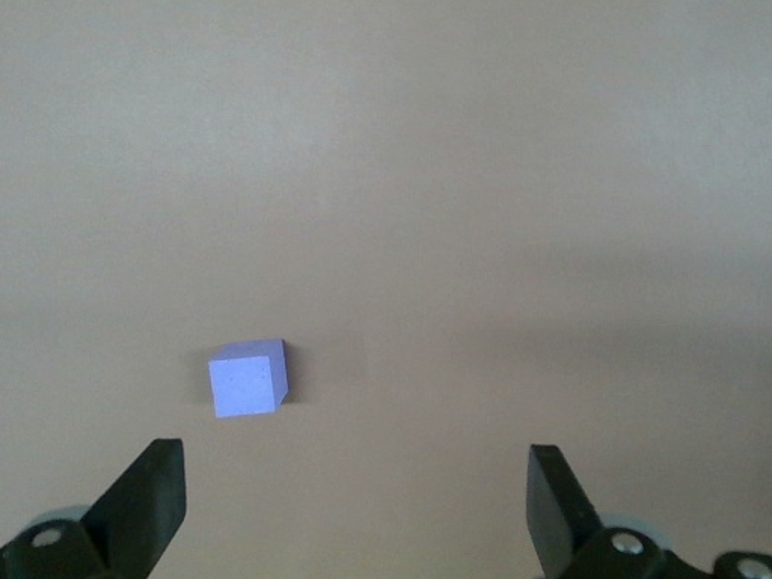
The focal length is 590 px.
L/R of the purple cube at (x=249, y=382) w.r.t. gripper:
Left
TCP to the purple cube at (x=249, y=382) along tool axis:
40 cm
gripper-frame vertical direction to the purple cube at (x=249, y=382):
Down
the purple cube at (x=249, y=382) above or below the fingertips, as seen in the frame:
Above
